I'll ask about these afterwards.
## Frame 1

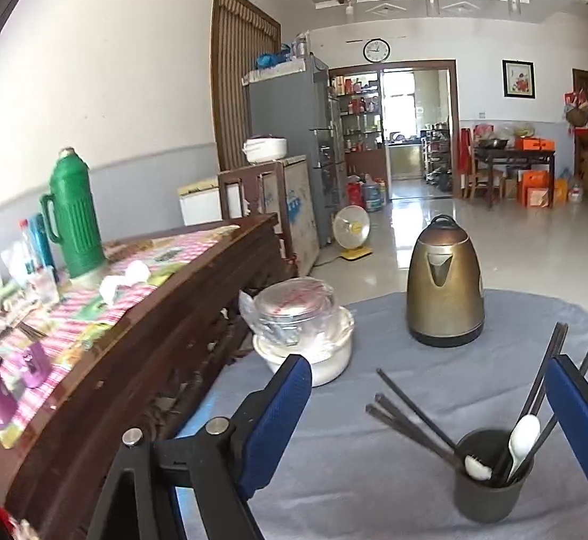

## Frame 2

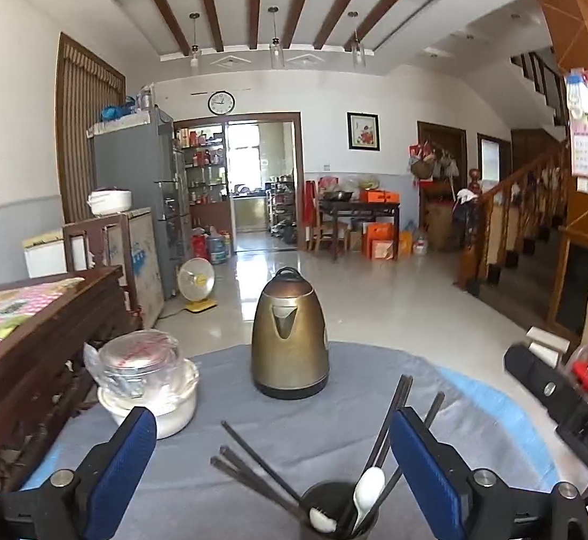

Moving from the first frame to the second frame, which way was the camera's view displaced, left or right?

right

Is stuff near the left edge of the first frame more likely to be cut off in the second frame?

yes

